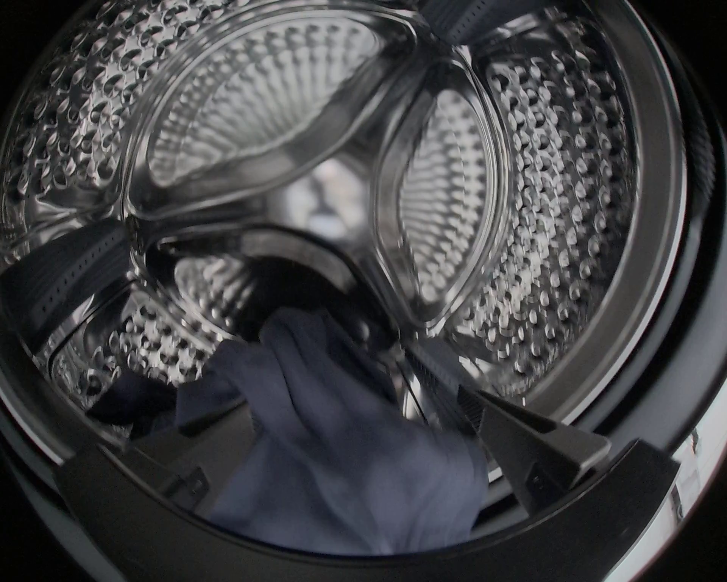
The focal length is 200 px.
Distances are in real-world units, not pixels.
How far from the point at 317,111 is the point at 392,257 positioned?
16.3cm

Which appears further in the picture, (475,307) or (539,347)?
(475,307)

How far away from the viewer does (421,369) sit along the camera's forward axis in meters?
0.243

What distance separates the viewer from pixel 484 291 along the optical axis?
0.864 feet

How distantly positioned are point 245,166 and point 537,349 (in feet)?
1.178

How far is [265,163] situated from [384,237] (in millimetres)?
133

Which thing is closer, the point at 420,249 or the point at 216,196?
the point at 216,196

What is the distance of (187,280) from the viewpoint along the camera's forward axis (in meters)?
0.187

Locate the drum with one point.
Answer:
(545, 190)

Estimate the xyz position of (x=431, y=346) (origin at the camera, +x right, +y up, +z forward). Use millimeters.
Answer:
(97, -80, 267)

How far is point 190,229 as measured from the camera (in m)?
0.160

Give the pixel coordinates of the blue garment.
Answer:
[333, 470]

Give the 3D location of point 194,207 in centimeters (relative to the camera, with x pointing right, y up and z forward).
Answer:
(-16.8, 8.4, 15.0)

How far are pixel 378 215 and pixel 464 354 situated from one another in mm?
224

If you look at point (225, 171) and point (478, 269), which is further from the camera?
point (478, 269)

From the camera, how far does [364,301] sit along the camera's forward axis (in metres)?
0.244

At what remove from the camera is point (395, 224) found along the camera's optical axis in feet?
0.658

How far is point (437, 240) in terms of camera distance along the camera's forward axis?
0.807 feet

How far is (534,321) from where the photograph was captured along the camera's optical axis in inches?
7.50
